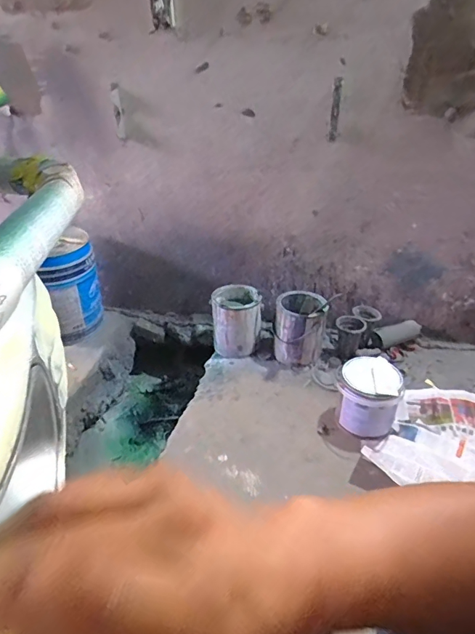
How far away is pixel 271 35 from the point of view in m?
1.228

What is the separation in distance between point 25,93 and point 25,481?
1.470 m

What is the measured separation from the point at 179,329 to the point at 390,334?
77.1 cm

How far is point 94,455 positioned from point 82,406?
0.517 feet

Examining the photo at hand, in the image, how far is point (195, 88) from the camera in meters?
1.304

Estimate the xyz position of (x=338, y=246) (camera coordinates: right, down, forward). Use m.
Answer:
(0.330, -0.232, 1.446)

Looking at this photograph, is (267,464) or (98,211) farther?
(98,211)

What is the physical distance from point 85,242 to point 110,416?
60.5cm

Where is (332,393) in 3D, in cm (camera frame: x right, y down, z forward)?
(28.3, 22.9, 131.4)

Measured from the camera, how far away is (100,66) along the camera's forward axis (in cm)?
132.7

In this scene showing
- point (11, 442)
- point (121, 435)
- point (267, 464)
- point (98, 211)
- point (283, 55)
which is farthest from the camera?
point (98, 211)

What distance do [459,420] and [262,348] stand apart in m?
0.708

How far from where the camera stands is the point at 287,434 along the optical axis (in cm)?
118.3

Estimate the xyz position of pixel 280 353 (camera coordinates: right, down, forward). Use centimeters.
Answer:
(14.3, 12.1, 145.8)

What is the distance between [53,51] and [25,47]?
0.091 meters

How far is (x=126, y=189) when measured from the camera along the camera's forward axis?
5.020 ft

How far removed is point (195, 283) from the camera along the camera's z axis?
1674 mm

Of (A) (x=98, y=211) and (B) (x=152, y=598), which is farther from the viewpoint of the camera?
(A) (x=98, y=211)

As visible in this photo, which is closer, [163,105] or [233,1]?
[233,1]

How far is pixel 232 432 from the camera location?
1162 mm

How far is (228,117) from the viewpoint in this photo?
1.330 metres

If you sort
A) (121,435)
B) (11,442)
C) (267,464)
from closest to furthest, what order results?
(11,442) < (267,464) < (121,435)

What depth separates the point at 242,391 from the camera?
131.5 centimetres
